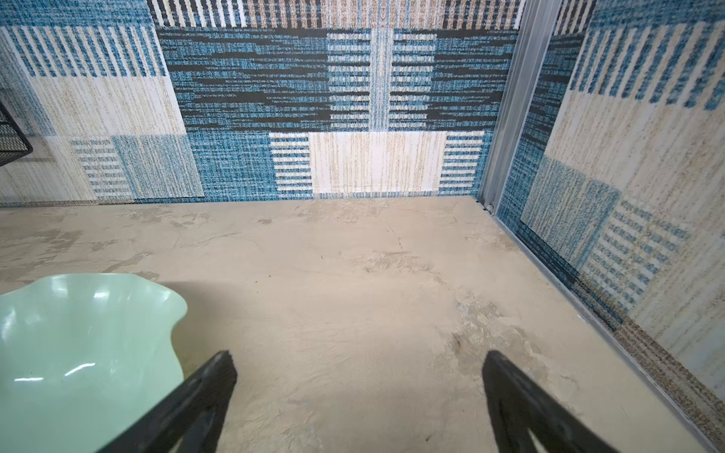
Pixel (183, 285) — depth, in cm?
29.4 centimetres
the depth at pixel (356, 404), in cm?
19.6 centimetres
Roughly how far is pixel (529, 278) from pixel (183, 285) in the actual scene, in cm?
41.0 centimetres
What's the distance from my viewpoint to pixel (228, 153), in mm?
465 millimetres
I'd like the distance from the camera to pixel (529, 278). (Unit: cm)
31.0 centimetres
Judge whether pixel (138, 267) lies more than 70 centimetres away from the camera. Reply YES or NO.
NO
